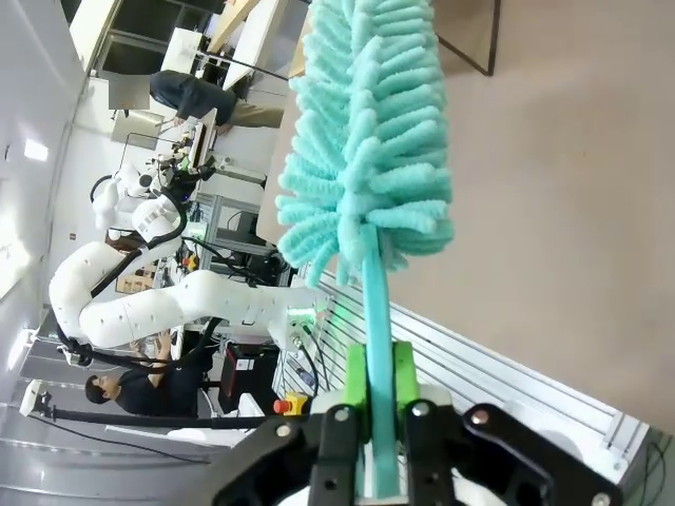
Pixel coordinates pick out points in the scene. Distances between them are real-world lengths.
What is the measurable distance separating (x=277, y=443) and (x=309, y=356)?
3.254ft

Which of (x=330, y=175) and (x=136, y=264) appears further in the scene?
(x=136, y=264)

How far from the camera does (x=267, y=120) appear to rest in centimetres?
279.1

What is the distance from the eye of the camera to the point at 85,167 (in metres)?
5.115

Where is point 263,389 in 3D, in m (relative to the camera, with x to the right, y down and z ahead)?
(-0.423, 0.791, 2.319)

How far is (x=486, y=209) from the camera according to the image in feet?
1.593

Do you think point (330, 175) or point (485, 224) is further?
point (485, 224)

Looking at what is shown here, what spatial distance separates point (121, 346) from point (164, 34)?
604.2 cm

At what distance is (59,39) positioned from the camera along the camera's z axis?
305.2cm

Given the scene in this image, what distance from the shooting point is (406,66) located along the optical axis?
0.485ft

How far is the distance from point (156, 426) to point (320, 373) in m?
0.550

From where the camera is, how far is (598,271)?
1.114ft

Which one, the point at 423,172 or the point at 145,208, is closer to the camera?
the point at 423,172

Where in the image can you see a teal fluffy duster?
(364,138)

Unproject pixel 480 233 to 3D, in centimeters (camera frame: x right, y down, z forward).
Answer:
(20.2, -4.1, 48.9)

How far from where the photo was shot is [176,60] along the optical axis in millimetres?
4369

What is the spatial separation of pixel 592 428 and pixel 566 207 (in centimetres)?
29.4

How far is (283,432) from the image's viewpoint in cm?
10.1
